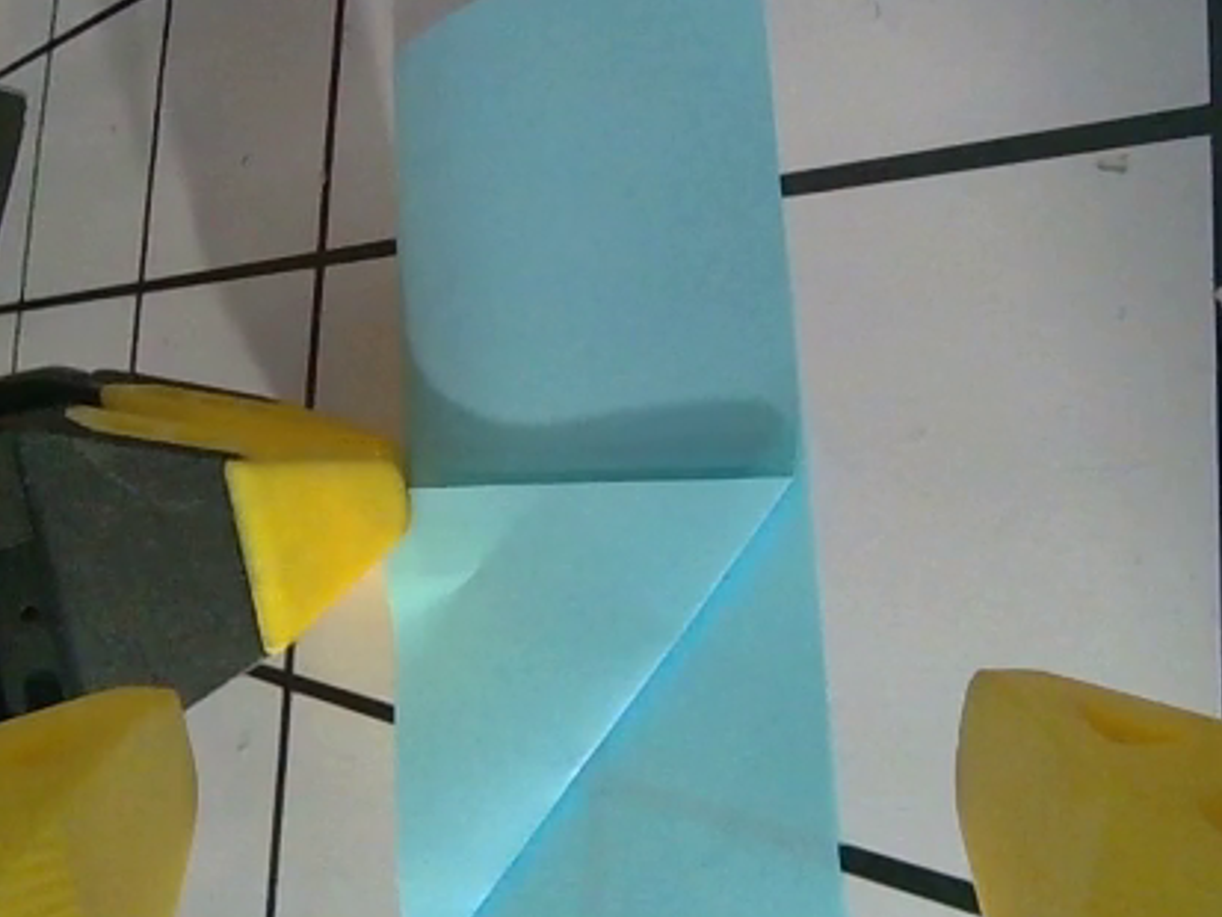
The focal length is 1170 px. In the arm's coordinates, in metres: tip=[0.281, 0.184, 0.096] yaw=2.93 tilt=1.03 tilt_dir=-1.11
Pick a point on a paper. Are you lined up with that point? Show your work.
Paper: pixel (616, 814)
Going straight down, the gripper lands at: (1040, 693)
Error right in the picture: about -0.076 m
Error up in the picture: about -0.021 m
Picture right, in the arm's axes = (cos(yaw), sin(yaw)) = (cos(2.93), sin(2.93)) = (-0.978, 0.210)
Picture up, in the arm's axes = (-sin(yaw), cos(yaw)) = (-0.210, -0.978)
Move = error right * picture right + error up * picture up = -0.076 * (-0.978, 0.210) + (-0.021) * (-0.210, -0.978) = (0.079, 0.005) m
Goal = tip + move = (0.281, 0.184) + (0.079, 0.005) = (0.360, 0.189) m
Length of the move = sqrt(0.079^2 + 0.005^2) = 0.079 m
Lined up (within 0.02 m)? 0.079 >= 0.02, so no
